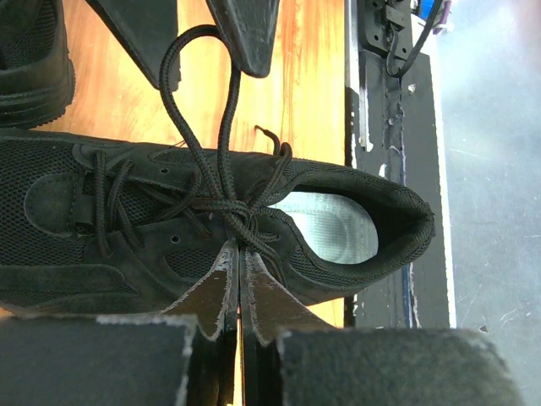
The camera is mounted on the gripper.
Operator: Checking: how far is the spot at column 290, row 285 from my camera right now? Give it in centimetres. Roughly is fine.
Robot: 19 centimetres
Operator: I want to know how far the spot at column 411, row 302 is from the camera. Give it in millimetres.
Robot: 346 millimetres
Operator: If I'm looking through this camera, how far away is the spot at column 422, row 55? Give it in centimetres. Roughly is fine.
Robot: 42 centimetres
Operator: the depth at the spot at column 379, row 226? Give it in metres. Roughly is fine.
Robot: 0.24 metres
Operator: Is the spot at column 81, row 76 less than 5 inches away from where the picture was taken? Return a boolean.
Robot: False
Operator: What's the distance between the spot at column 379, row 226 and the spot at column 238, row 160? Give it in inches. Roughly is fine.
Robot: 4 inches
